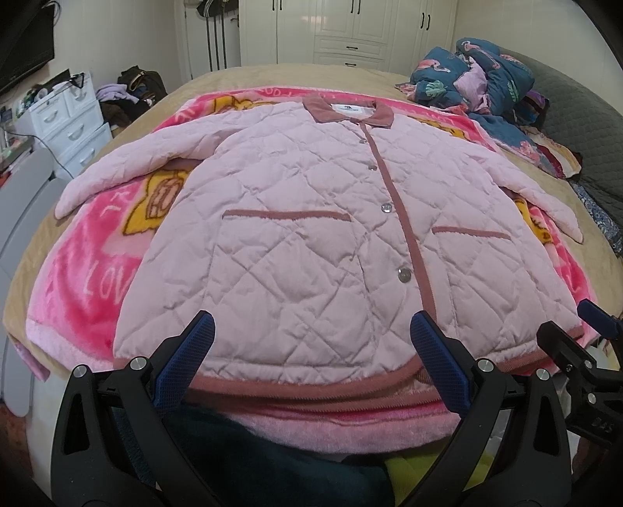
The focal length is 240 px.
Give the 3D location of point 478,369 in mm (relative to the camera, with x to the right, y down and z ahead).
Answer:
(58, 42, 60)

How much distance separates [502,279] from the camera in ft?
0.699

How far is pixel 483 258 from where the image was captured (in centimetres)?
23.5

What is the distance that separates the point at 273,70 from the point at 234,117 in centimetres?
102.1

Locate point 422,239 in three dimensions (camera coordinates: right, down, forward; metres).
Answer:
(0.131, -0.011, 0.261)

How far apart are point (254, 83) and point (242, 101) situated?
399mm

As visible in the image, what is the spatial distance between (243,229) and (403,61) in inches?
115.73

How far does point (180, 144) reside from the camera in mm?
364

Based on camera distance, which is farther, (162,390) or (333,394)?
(333,394)

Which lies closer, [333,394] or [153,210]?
[333,394]

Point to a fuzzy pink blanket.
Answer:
(90, 273)

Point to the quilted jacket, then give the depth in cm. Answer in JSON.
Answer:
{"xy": [312, 242], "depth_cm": 24.6}

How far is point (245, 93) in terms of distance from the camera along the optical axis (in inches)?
24.83

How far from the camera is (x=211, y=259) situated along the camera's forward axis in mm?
224

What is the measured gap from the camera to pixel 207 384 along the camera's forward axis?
15.7 centimetres

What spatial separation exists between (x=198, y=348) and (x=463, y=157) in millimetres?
541

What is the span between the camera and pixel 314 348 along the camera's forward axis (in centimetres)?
18.6

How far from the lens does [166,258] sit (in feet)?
0.715
